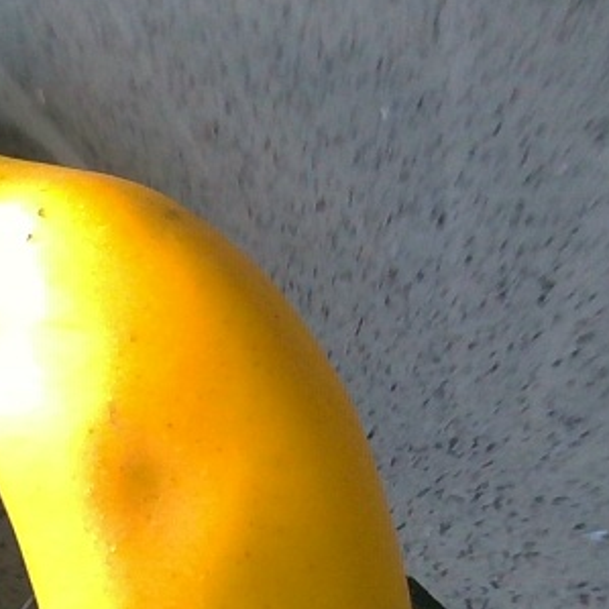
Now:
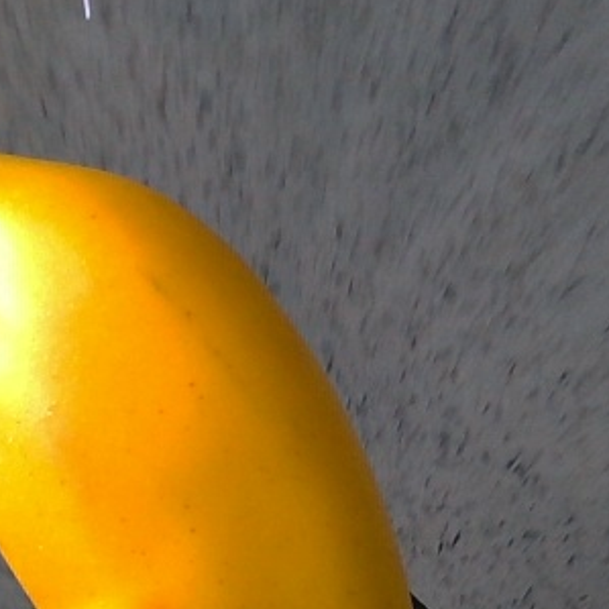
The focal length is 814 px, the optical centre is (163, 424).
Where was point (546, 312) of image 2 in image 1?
out of view
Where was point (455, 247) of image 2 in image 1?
out of view
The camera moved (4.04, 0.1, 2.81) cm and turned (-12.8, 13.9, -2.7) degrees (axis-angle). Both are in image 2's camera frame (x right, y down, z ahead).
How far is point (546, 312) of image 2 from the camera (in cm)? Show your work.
In image 1: out of view, so can't triangulate
Estimated depth: about 18.3 cm
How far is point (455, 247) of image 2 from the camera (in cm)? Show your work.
In image 1: out of view, so can't triangulate
Estimated depth: about 18.6 cm
